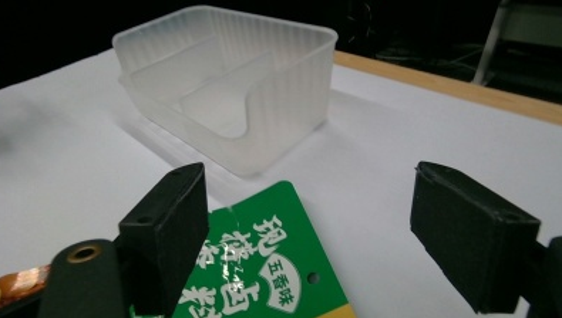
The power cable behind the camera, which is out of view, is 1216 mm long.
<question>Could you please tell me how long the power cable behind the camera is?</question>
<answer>The power cable is 1216 mm long.</answer>
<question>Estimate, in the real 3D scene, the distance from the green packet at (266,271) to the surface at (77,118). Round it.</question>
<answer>Taking depth into account, the green packet at (266,271) and the surface at (77,118) are 14 in apart.</answer>
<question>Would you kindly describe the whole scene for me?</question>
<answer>Two dark gripper fingers are open above a white tabletop, with a green item bearing white Chinese characters between them. Beyond it sits an empty, translucent plastic container with a low cut-out in its front. The table has a light wood-coloured edge, and the background is dark.</answer>
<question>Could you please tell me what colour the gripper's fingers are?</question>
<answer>Black or very dark</answer>
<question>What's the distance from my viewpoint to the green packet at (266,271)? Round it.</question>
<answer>The green packet at (266,271) appears at a camera distance of 8 in.</answer>
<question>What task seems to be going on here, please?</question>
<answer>The gripper seems to be getting ready to pick up the green packet, perhaps to put it in the container.</answer>
